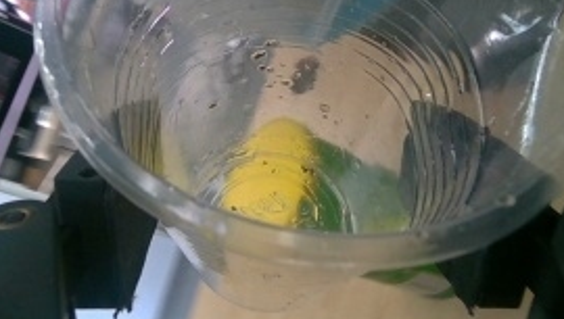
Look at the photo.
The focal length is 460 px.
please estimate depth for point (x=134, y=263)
3.5 inches
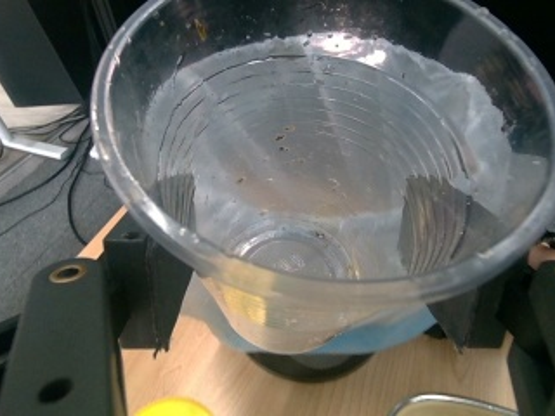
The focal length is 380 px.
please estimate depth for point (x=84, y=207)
58.5 inches
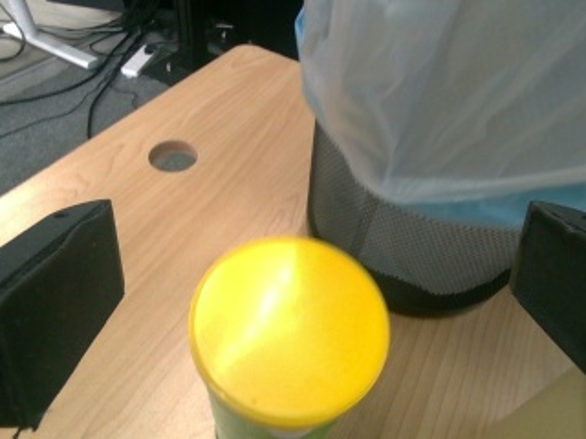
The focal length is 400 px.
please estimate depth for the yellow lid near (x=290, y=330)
5.4 inches
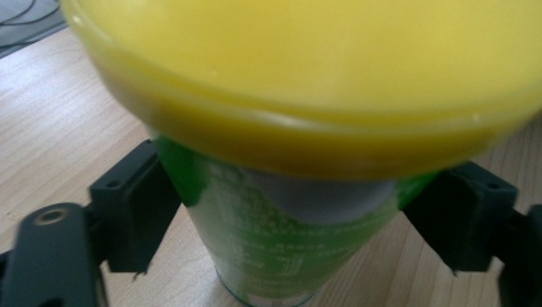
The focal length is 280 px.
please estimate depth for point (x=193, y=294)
5.8 inches
